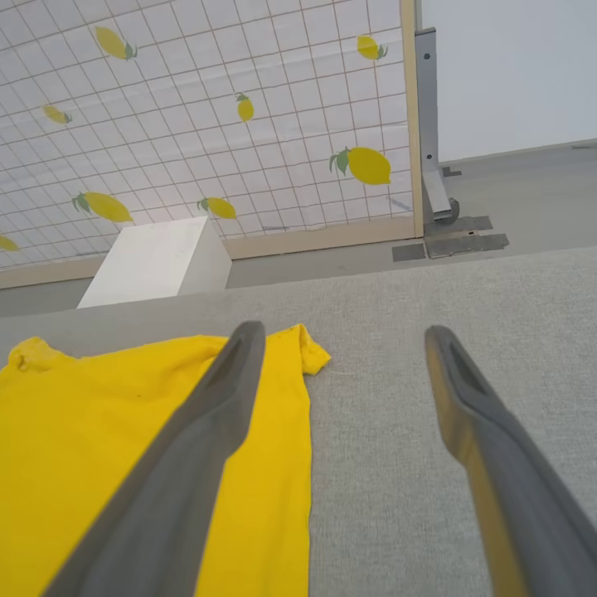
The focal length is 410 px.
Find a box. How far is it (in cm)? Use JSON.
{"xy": [154, 262], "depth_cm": 84.0}
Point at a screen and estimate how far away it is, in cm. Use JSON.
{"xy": [129, 125], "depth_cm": 76.4}
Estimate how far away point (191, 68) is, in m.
0.685
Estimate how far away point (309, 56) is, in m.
0.667
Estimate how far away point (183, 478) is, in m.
0.062
